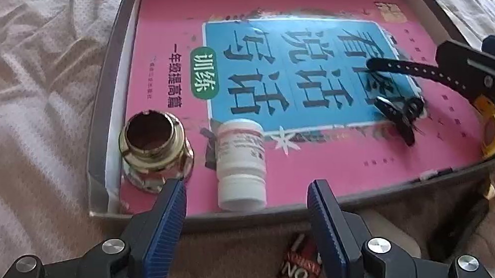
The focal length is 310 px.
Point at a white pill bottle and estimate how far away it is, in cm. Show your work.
Location: (241, 164)
Edges: (215, 166), (265, 163)
Size in pixels = sqrt((265 - 215)^2 + (166 - 163)^2) = 50 px
Physical size ≈ 2.6 cm
Depth = focal length * physical size / size in pixels = 310 * 2.6 / 50 = 16.1 cm
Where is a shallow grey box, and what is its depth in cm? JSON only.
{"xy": [115, 44], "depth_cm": 20.2}
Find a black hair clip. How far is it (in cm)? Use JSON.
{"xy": [400, 114], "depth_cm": 19.9}
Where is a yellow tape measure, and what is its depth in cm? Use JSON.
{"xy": [491, 132], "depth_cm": 18.4}
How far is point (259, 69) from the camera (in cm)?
22.8
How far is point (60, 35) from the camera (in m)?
0.238
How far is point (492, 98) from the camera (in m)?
0.113
